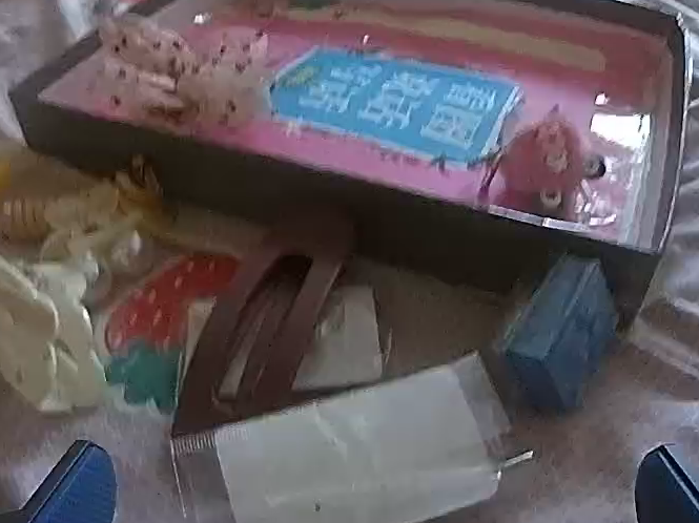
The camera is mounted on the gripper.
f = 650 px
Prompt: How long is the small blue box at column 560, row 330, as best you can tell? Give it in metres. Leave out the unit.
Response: 0.050

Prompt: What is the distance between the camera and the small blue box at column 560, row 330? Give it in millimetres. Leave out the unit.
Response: 180

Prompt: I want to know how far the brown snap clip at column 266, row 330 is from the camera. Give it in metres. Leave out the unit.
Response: 0.191

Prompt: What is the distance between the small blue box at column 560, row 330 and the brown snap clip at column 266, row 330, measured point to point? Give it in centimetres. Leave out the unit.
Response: 8.6

